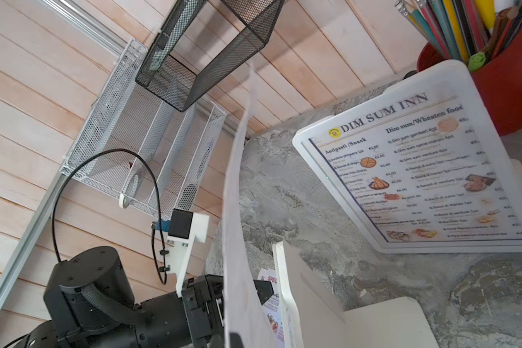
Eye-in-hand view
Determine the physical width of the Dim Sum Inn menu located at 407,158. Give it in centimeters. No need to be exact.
~17 cm
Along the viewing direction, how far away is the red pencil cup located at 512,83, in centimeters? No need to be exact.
~30 cm
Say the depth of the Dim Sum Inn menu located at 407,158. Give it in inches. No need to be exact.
~11 in
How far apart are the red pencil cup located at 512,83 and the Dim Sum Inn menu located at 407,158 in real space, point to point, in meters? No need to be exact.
~0.15 m
